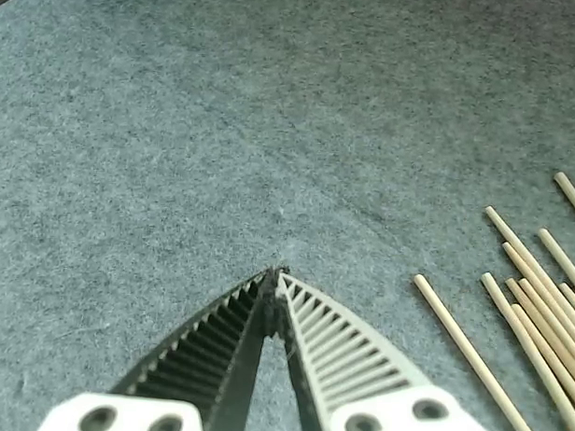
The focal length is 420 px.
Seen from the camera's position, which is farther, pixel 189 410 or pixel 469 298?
pixel 469 298

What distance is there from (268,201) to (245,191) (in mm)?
15

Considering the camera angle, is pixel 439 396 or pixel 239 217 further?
pixel 239 217

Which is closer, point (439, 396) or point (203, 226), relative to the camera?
point (439, 396)

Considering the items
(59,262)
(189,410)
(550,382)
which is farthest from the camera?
(59,262)

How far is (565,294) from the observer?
223 mm

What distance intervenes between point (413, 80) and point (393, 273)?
0.15m

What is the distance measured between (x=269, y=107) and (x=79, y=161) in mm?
127

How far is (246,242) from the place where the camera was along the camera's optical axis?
0.785 feet

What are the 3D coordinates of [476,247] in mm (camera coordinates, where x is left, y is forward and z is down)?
(-107, 239, 18)

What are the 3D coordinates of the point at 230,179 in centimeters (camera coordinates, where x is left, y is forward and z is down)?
(3.5, 26.0, -2.2)

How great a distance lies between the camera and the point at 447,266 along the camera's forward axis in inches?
9.18

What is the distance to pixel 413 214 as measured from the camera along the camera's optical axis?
0.25 metres

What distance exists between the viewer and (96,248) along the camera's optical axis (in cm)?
23.6

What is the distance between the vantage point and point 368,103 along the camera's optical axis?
293 millimetres

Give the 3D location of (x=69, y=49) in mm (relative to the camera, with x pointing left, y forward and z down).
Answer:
(162, 315, -123)

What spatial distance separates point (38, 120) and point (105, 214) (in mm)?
92

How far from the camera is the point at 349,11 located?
1.127 feet

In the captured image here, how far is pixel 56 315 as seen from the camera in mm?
217

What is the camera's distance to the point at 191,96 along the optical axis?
0.29 metres

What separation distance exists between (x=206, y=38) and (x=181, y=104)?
68 millimetres

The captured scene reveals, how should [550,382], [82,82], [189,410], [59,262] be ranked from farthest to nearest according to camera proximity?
[82,82] → [59,262] → [550,382] → [189,410]

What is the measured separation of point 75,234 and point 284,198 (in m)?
0.12
